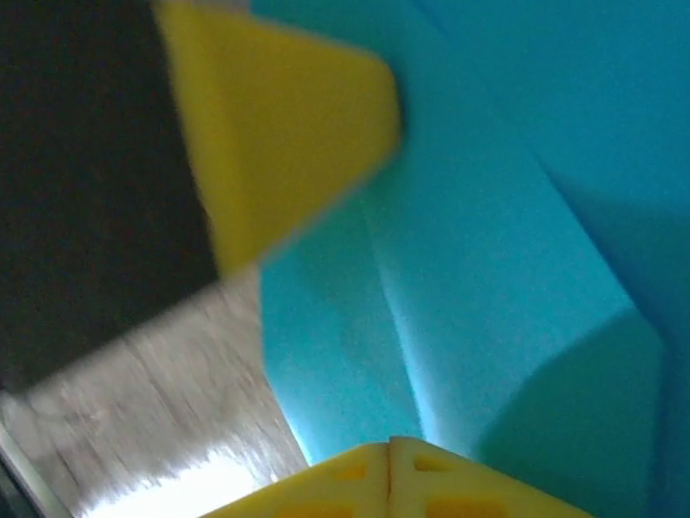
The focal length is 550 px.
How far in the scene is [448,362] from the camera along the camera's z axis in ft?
0.315

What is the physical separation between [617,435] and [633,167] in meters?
0.038

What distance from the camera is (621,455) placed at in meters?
0.076

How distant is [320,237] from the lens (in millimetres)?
114

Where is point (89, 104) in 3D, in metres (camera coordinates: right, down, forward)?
(-0.029, -0.018, 0.064)

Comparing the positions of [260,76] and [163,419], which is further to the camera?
[163,419]

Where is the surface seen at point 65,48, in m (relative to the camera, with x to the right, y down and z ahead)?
(-0.031, -0.023, 0.062)

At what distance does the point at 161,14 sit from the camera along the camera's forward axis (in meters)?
0.062

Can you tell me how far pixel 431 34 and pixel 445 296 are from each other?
1.69 inches

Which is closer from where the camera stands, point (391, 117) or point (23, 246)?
point (23, 246)

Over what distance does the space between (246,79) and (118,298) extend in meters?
0.032

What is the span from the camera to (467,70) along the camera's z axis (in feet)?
0.270

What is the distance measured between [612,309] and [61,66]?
0.245 ft

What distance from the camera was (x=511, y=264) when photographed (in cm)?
8.3

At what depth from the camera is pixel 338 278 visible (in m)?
0.113

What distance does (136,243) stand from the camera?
7.0 centimetres

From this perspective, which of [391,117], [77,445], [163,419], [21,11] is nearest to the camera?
[21,11]

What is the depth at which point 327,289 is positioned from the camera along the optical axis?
116mm

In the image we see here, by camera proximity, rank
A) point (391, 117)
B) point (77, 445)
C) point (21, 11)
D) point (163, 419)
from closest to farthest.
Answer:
point (21, 11) → point (391, 117) → point (163, 419) → point (77, 445)

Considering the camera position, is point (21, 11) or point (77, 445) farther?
point (77, 445)

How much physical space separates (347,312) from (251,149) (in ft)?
0.166

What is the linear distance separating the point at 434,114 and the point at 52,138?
2.12 inches

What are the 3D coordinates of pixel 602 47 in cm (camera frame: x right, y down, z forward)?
(3.3, -2.7, 6.8)
